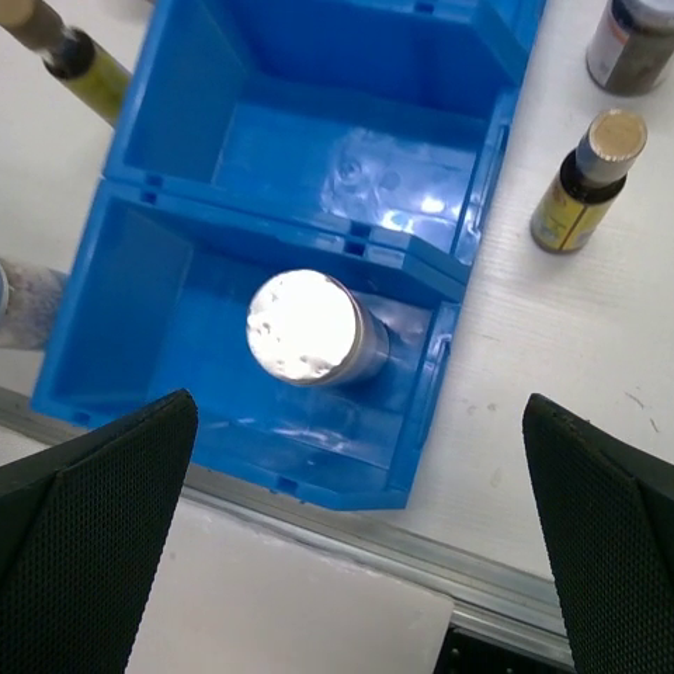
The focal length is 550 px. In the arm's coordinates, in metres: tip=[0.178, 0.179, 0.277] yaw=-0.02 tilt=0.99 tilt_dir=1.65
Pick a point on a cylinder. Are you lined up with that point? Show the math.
Cylinder: pixel (313, 336)
Spot straight below the gripper: (418, 401)
Error right in the image ≈ -0.045 m
Error up in the image ≈ 0.032 m
Image right, in the arm's axes = (cos(yaw), sin(yaw)) = (cos(-0.02), sin(-0.02)) = (1.000, -0.020)
Image up, in the arm's axes = (-sin(yaw), cos(yaw)) = (0.020, 1.000)
Move = error right × image right + error up × image up = -0.045 × (1.000, -0.020) + 0.032 × (0.020, 1.000) = (-0.044, 0.033) m
Goal = tip + move = (0.178, 0.179) + (-0.044, 0.033) = (0.134, 0.212) m
Length of the move = √((-0.044)² + 0.033²) = 0.055 m
Lined up (within 0.02 m)? 0.055 ≥ 0.02, so no
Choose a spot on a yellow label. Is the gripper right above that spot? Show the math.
Yellow label: pixel (563, 223)
Spot straight below the gripper: (418, 401)
Error right in the image ≈ 0.094 m
Error up in the image ≈ 0.114 m
Image right, in the arm's axes = (cos(yaw), sin(yaw)) = (cos(-0.02), sin(-0.02)) = (1.000, -0.020)
Image up, in the arm's axes = (-sin(yaw), cos(yaw)) = (0.020, 1.000)
Move = error right × image right + error up × image up = 0.094 × (1.000, -0.020) + 0.114 × (0.020, 1.000) = (0.096, 0.112) m
Goal = tip + move = (0.178, 0.179) + (0.096, 0.112) = (0.274, 0.291) m
Length of the move = √(0.096² + 0.112²) = 0.148 m
Lined up (within 0.02 m)? 0.148 ≥ 0.02, so no
